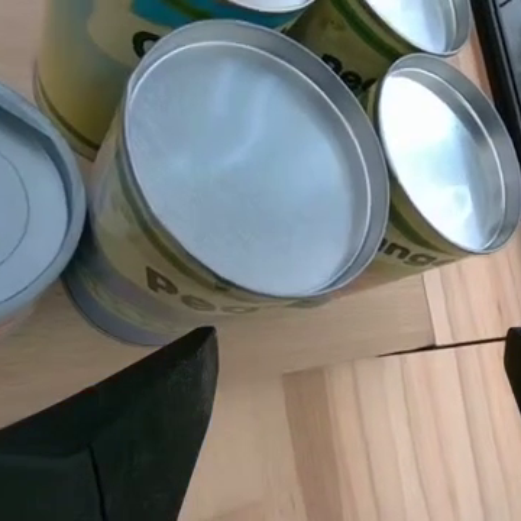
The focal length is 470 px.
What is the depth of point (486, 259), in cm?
40.2
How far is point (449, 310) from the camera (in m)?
0.355
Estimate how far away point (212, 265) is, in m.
0.093
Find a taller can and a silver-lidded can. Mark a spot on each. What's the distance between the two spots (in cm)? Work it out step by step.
Taller can: at (102, 34), depth ~ 12.4 cm
Silver-lidded can: at (452, 159), depth ~ 15.6 cm
Difference in the image plane ~ 10.6 cm
Depth difference = 15.6 - 12.4 = 3.2 cm
Distance = sqrt(difference in the image plane**2 + depth difference**2) = sqrt(10.6**2 + 3.2**2) = 11.1 cm
